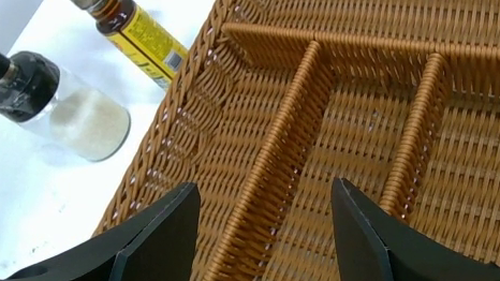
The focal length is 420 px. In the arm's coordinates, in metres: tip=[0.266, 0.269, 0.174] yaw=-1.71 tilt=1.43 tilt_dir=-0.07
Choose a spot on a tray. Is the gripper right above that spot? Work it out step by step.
Tray: pixel (491, 142)
Going straight down, the gripper lands at: (368, 273)
Offset right in the picture: about 0.089 m
Offset up in the picture: about 0.071 m
Picture right, in the arm's axes = (cos(yaw), sin(yaw)) = (cos(-1.71), sin(-1.71)) = (-0.139, -0.990)
Picture up, in the arm's axes = (-sin(yaw), cos(yaw)) = (0.990, -0.139)
Move = offset right * picture right + offset up * picture up = 0.089 * (-0.139, -0.990) + 0.071 * (0.990, -0.139) = (0.058, -0.098) m
New position = tip + move = (0.266, 0.269) + (0.058, -0.098) = (0.324, 0.171) m
Length of the move = sqrt(0.058^2 + (-0.098)^2) = 0.114 m
Lined up (within 0.02 m)? 0.114 >= 0.02, so no
